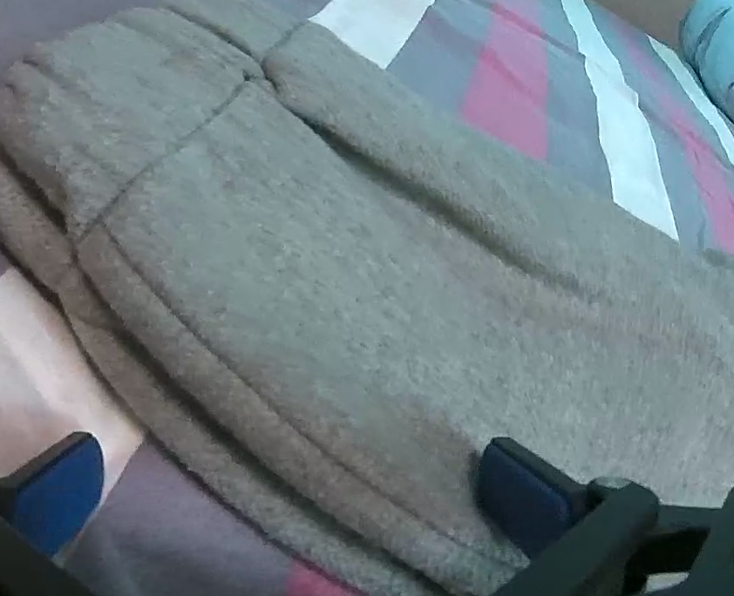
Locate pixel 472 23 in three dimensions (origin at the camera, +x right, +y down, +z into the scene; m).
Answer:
(0.088, -0.220, 0.486)

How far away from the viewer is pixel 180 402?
0.442 ft

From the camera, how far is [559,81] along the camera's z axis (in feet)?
1.55

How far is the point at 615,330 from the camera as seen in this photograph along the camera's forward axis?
210mm

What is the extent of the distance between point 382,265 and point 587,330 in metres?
0.08

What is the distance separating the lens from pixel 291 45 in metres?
0.20

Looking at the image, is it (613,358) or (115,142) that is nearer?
(115,142)

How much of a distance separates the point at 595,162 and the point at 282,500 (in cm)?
32.2

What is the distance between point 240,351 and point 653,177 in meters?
0.38

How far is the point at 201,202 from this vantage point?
0.14 meters

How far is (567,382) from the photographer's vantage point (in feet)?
0.60

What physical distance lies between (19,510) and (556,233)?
0.612 ft

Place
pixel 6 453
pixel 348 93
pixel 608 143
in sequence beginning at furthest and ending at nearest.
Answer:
pixel 608 143 → pixel 348 93 → pixel 6 453

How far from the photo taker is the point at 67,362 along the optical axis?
0.14 m

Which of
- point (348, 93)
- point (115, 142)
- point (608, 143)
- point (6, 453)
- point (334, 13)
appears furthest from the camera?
point (608, 143)

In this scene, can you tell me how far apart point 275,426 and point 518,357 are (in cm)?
8.1

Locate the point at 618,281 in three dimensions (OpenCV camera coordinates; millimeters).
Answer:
(91, -6, 222)

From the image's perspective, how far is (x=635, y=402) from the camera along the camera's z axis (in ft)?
0.63

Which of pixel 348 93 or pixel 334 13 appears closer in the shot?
pixel 348 93

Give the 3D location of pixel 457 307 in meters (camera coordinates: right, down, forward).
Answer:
(0.025, 0.003, 0.181)

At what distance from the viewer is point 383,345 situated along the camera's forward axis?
15.7cm

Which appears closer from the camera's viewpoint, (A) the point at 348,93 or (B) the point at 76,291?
(B) the point at 76,291

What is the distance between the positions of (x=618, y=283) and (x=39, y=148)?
0.621ft
